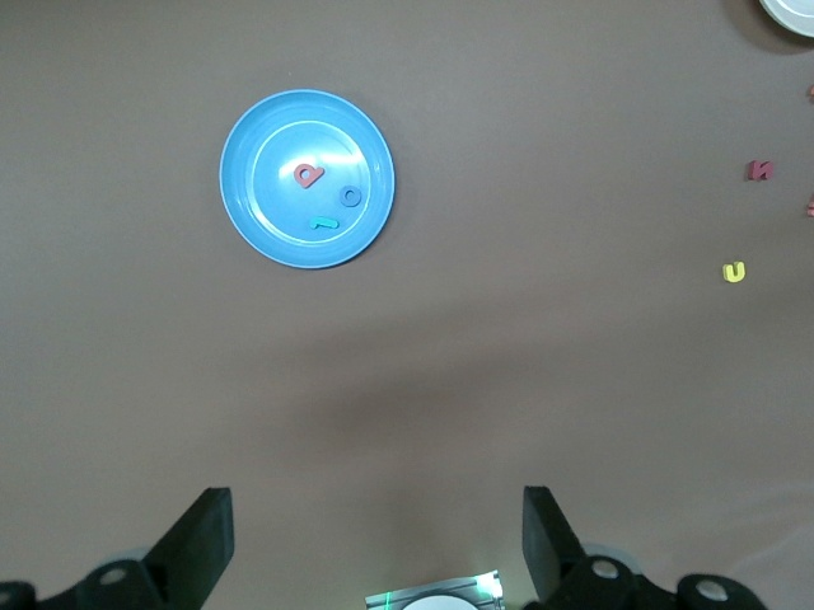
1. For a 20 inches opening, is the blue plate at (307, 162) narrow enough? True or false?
true
